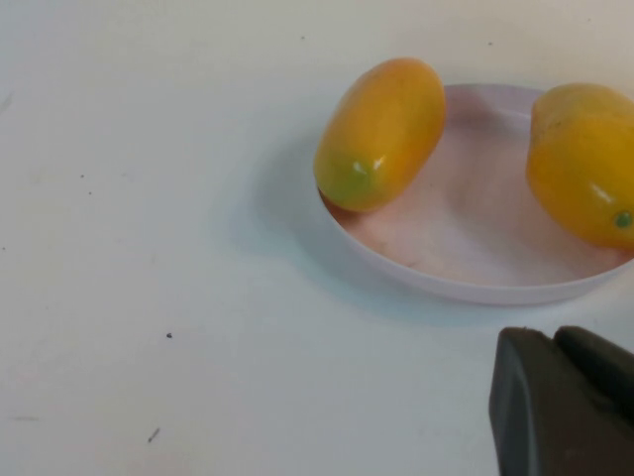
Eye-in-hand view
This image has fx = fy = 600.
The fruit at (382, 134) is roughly 2 inches across.
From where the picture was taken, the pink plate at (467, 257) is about 12 inches away.
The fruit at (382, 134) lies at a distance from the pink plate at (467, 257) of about 3 inches.
